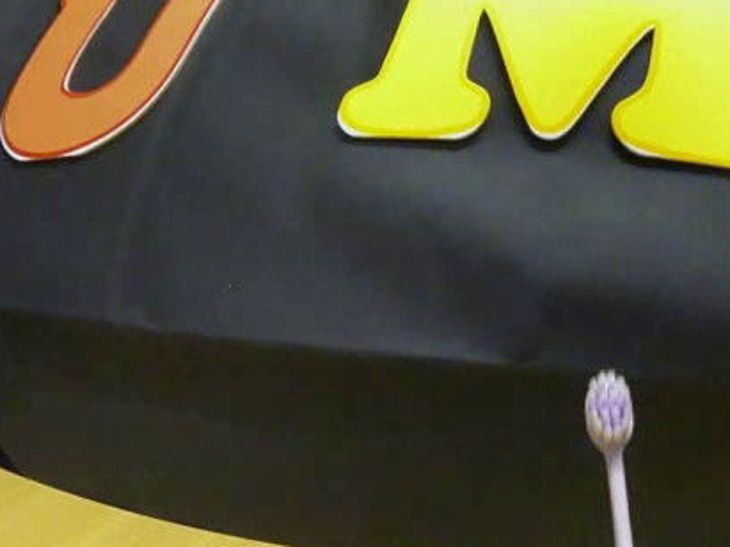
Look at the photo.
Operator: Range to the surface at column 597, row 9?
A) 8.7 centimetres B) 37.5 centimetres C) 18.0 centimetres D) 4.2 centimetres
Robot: B)
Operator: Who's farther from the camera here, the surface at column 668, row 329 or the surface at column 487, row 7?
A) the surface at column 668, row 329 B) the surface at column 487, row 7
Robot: B)
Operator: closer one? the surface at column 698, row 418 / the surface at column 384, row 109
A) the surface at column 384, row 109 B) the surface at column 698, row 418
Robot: B)
